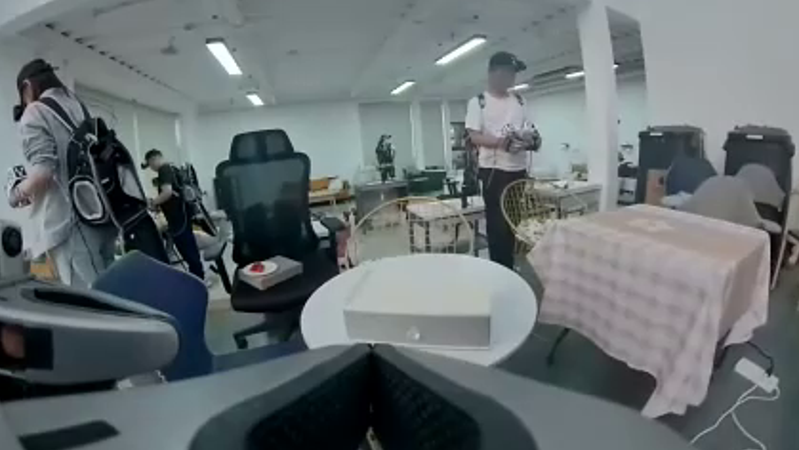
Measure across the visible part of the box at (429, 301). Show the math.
Real size ≈ 23.4 cm
Opposite edges: (348, 298), (491, 304)
Apparent size = √((491 - 348)² + (304 - 298)²) = 143 px
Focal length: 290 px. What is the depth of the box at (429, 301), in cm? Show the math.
Distance = focal length · real size / apparent size = 290 · 23.4 / 143 = 47.5 cm
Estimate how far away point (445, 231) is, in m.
2.155
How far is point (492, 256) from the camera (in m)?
1.882
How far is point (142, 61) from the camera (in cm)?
300.4
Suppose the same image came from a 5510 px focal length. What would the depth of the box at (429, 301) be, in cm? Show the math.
Distance = focal length · real size / apparent size = 5510 · 23.4 / 143 = 901.6 cm
